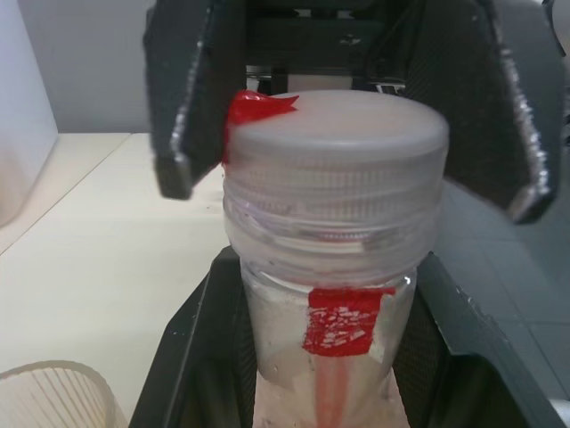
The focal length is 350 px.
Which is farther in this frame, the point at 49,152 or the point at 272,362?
the point at 49,152

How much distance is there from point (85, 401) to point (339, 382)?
4.99 inches

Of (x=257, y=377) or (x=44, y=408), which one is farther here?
(x=44, y=408)

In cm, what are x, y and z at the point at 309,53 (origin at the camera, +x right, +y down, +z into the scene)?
(0.7, -4.5, 9.9)

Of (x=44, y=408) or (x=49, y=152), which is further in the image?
(x=49, y=152)

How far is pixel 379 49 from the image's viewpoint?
0.091 metres

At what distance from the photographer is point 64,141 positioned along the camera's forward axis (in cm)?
59.5

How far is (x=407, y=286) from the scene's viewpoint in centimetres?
5.8

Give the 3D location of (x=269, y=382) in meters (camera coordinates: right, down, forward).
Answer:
(-0.003, 0.033, 0.068)

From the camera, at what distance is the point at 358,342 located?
0.190 feet

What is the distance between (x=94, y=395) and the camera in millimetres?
137

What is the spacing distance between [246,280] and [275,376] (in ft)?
0.066

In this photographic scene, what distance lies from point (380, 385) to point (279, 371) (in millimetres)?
21

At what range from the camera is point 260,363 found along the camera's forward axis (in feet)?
0.223

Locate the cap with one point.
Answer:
[334, 143]

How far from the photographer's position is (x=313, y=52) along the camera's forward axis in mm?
99

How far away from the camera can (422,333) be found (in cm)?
6.1

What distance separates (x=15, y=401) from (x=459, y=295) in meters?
0.165
